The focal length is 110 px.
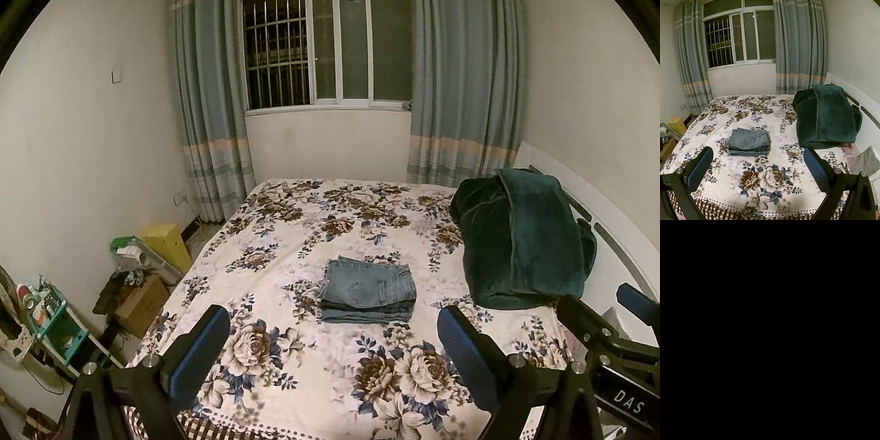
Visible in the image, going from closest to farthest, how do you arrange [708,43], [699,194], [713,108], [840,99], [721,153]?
[699,194]
[721,153]
[840,99]
[713,108]
[708,43]

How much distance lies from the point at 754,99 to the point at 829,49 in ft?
5.134

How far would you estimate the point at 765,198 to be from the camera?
502 millimetres

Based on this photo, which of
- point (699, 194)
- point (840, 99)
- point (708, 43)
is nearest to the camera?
point (699, 194)

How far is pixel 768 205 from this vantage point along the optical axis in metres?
0.463

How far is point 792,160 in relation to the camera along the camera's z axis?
77.2cm

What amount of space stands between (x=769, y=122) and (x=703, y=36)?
204.5 cm

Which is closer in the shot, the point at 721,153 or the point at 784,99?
the point at 721,153

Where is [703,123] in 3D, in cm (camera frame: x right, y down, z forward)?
(-81.0, 15.6, 114.4)

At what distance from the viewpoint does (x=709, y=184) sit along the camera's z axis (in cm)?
53.4

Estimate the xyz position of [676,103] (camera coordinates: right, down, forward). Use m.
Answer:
(-1.886, -0.161, 1.618)

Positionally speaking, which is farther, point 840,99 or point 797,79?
point 797,79

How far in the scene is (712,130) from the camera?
1.029 m

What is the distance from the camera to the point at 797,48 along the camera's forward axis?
150.9 cm

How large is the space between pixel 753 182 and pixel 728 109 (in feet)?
3.451

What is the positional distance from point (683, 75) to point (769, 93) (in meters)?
1.838

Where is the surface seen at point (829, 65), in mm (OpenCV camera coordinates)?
(1025, -762, 1541)

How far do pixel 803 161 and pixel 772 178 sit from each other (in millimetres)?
275

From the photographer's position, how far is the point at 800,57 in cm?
160.2

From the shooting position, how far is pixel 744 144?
79.1 cm

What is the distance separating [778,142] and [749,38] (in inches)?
69.34

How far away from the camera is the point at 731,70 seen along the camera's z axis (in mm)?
1792

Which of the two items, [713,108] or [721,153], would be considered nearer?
[721,153]
